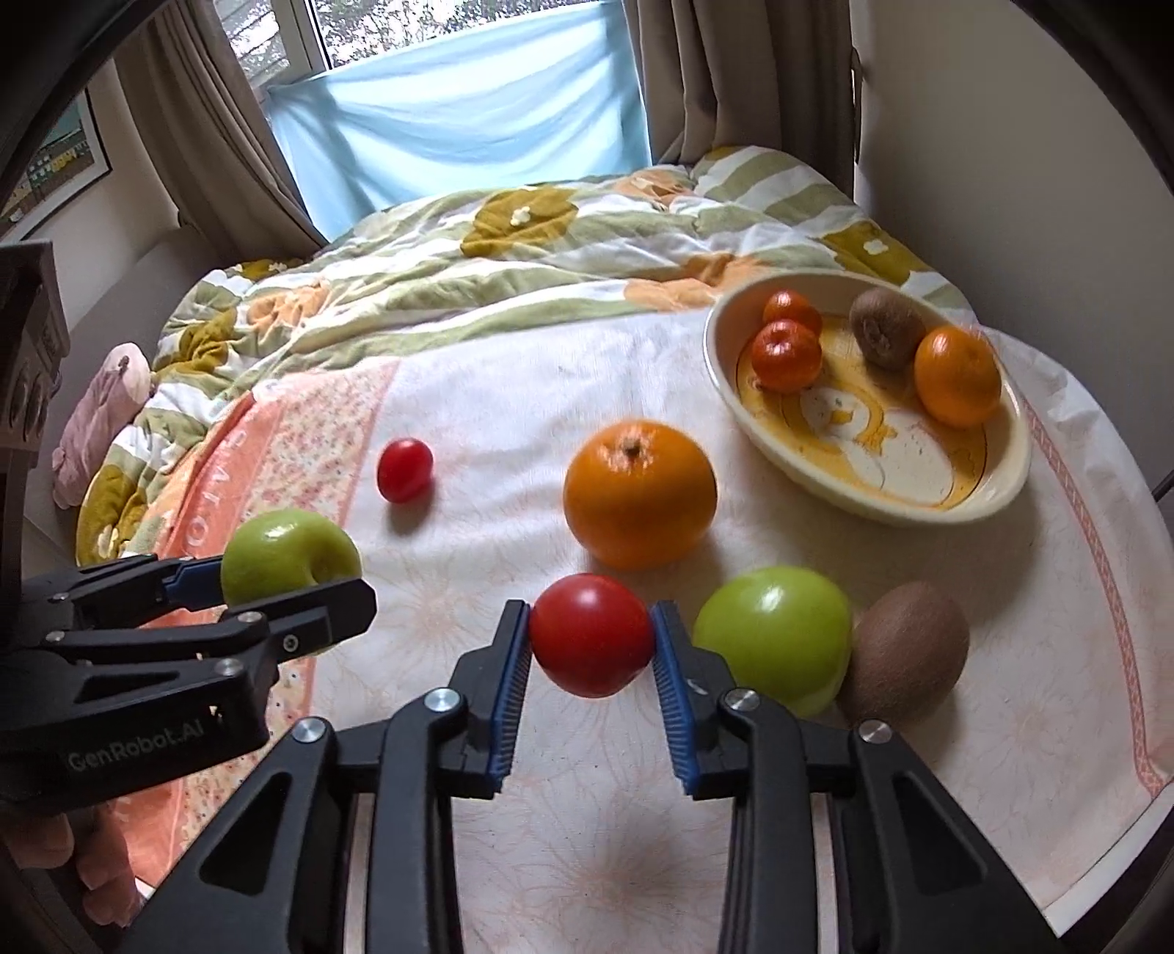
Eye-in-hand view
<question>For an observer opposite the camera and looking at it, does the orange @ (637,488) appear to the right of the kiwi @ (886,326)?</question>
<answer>Yes.</answer>
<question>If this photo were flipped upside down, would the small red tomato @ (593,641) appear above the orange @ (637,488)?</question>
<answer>Yes.</answer>
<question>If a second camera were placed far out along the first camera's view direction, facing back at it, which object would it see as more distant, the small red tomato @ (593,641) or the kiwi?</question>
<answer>The small red tomato.</answer>
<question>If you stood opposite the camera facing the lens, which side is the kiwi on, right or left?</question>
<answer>Left.</answer>
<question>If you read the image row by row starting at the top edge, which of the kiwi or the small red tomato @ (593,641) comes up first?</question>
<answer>The kiwi.</answer>
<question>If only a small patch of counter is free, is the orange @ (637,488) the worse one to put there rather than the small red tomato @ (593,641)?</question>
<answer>Yes.</answer>
